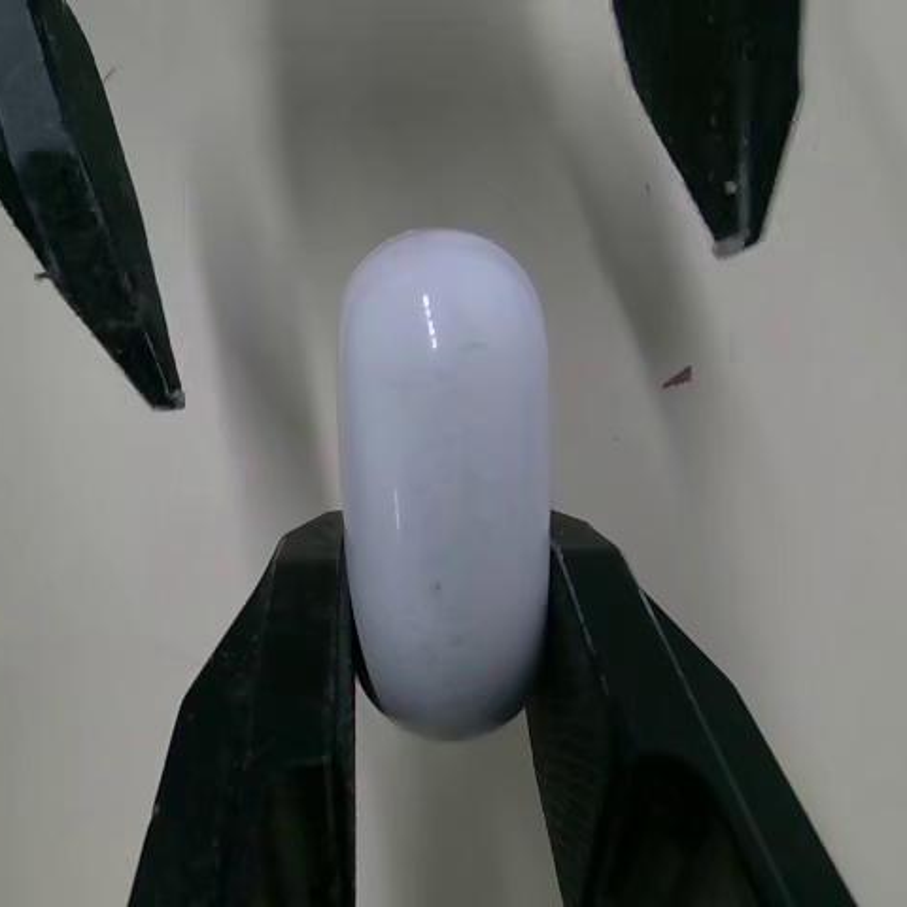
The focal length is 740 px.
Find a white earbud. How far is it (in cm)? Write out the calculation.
Pixel: (444, 341)
Edges: (444, 231), (444, 737)
Size in pixels = 737 - 231 = 506 px
Actual size ≈ 5.0 cm
Depth = focal length * actual size / size in pixels = 740 * 5.0 / 506 = 7.3 cm
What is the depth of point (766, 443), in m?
0.16
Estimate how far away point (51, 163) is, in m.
0.08
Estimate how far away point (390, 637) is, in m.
0.07
